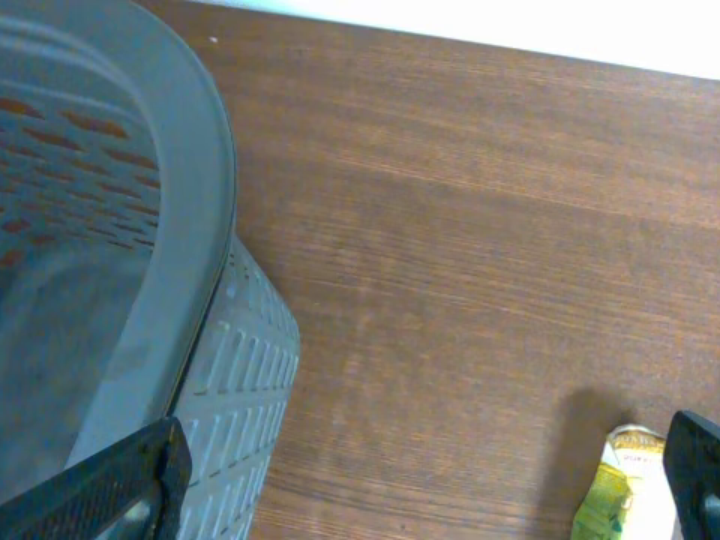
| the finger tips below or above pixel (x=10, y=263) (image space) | Below |
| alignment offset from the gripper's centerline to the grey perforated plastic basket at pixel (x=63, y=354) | Left 28.1 centimetres and down 14.7 centimetres |
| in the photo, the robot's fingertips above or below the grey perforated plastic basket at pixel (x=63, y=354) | Below |
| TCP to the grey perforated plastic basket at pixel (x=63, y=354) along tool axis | 23.1 centimetres |
